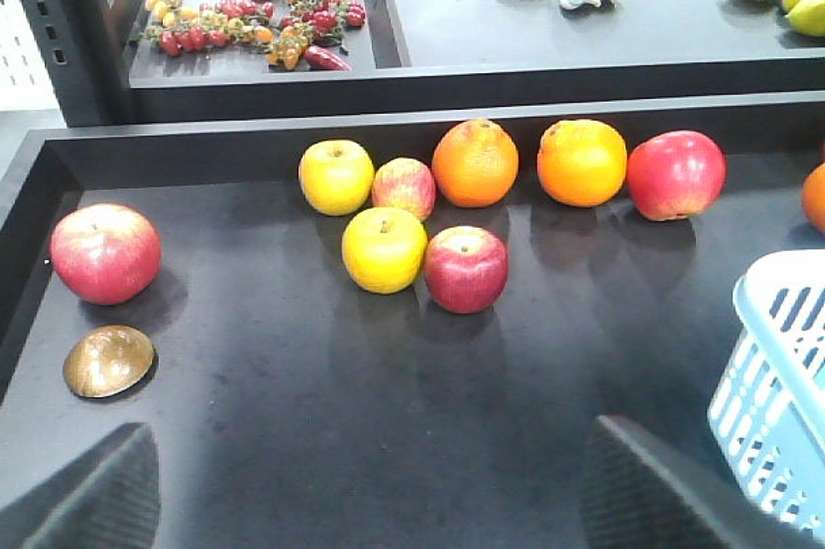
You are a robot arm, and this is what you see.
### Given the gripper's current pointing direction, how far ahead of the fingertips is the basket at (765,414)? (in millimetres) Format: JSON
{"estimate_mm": 277}

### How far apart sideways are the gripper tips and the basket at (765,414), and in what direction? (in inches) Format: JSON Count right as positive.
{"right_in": 10.2}

